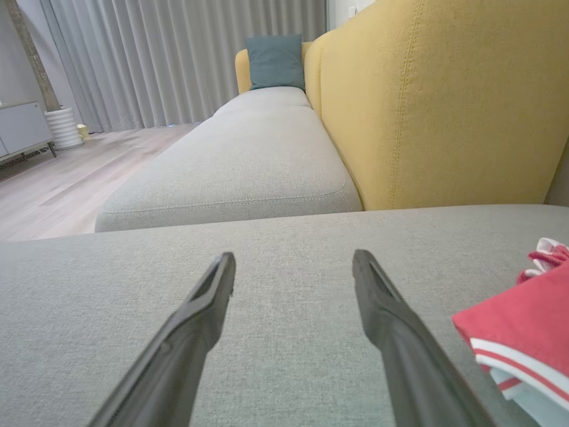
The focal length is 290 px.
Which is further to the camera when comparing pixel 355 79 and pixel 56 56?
pixel 56 56

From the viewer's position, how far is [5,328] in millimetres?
242

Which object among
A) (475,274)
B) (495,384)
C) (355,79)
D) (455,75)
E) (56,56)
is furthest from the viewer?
(56,56)

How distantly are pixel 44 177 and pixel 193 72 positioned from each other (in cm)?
193.9

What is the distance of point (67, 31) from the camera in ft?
10.542

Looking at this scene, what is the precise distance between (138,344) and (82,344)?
0.047 m

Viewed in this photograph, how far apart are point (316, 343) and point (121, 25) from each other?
4017 mm

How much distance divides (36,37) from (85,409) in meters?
4.166

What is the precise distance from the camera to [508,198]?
1.611ft

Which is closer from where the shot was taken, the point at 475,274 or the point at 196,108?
the point at 475,274

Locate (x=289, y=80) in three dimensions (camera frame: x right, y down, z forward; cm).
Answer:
(4.3, -109.9, 252.4)

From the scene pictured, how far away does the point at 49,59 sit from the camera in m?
3.166

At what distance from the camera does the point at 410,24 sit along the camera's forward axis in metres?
0.423

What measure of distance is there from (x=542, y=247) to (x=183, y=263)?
1.053 feet

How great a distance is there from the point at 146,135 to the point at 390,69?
3277 mm

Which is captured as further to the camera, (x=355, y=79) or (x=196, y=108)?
(x=196, y=108)

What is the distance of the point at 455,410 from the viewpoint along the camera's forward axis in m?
0.053

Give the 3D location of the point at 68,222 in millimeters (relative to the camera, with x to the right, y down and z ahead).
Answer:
(-1031, 41, 1396)

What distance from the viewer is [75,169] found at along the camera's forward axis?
2.260m

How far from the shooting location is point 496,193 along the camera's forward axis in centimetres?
48.5

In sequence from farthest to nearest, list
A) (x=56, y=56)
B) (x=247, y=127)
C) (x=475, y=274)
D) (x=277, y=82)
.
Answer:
(x=56, y=56) > (x=277, y=82) > (x=247, y=127) > (x=475, y=274)

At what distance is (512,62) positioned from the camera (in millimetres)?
399

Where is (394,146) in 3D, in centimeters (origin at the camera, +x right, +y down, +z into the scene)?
(18.1, -10.9, 48.8)
